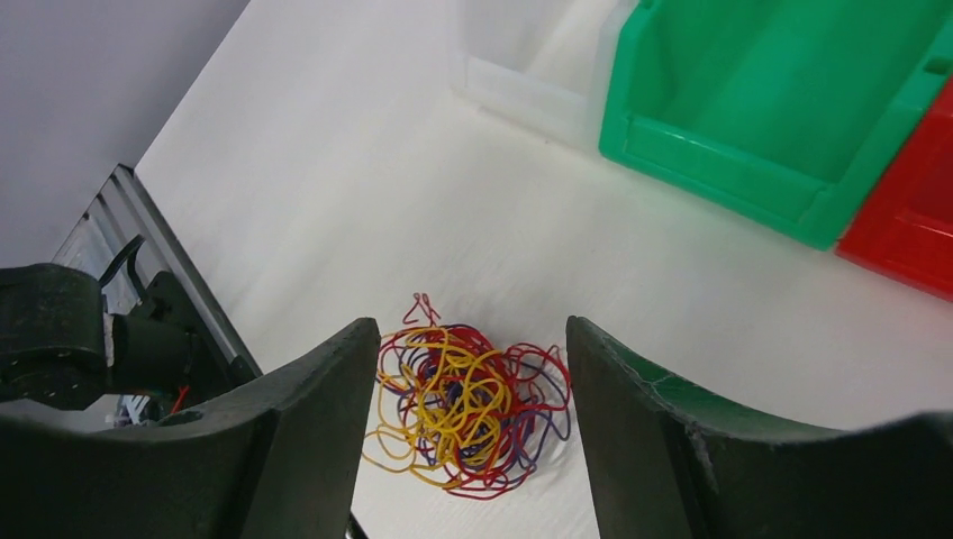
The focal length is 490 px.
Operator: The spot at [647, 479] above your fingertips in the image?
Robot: No
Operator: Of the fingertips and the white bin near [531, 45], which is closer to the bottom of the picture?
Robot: The fingertips
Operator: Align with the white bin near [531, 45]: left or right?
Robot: Right
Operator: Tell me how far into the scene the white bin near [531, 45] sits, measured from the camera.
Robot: 13.6 in
